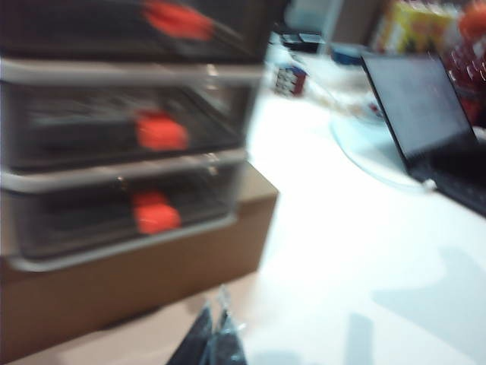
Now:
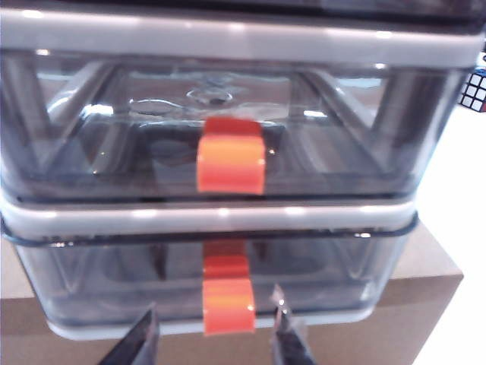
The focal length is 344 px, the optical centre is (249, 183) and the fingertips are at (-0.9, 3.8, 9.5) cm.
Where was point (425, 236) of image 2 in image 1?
[255, 175]
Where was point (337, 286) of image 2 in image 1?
[210, 204]
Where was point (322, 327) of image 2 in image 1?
[206, 235]
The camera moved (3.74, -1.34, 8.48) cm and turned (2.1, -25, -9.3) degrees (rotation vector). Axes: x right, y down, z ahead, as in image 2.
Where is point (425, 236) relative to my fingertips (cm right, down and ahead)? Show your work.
Same point in image 1: (255, 175)
Lens distortion: small
Without the rotation = (255, 175) rotated by (-2.1, 25, 9.3) degrees = (416, 202)
Shift in y = 202 - 236 = -34 px
Pixels from centre = 202 - 183 = 19 px
Depth = (focal length * move down - pixels from centre * move ahead) / shift = (344 * (-1.34) - 19 * 8.48) / (-34) = (-460.96 - 161.12) / (-34) = -622.08 / (-34) = 18.3 cm
Right of the camera = (x - centre x) * depth / focal length = (425 - 249) * 18.3 / 344 = 9.4 cm
Down from the camera = (y - centre y) * depth / focal length = (236 - 183) * 18.3 / 344 = 2.8 cm
From the fingertips = (right, down, depth) - fingertips = (9.4, 2.8, 18.3) - (-0.9, 3.8, 9.5) = (10.3, -1.0, 8.8) cm
Between the fingers? no
